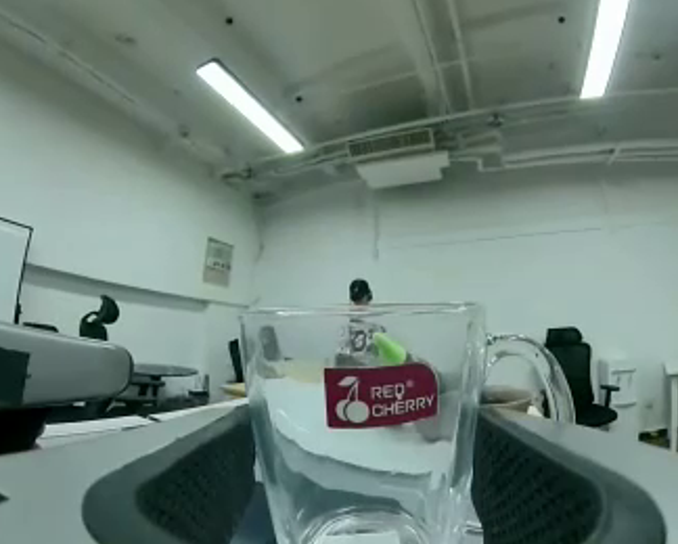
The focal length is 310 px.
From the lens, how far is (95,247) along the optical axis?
2646 mm

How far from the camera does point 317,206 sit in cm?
439.2

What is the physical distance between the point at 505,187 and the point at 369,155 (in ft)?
5.272

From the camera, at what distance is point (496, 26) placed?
215.8cm

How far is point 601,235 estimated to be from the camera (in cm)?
267.2

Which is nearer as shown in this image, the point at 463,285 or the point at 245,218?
the point at 463,285

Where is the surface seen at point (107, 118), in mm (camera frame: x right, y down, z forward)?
(-2361, -1516, 2644)

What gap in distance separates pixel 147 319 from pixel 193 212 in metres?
1.375

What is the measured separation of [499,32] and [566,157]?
4.570ft

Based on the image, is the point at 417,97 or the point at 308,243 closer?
the point at 417,97

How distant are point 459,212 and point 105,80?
150.12 inches

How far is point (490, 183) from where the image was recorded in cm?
334.2

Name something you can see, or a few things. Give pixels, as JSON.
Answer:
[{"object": "clear glass cup", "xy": [360, 507]}]

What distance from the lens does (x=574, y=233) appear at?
2816 millimetres

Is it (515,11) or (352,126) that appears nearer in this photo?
(515,11)

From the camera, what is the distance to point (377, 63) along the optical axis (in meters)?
2.660

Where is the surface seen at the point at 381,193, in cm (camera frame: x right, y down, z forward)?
(54.7, -101.4, 397.1)

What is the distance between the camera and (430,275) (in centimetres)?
348.8
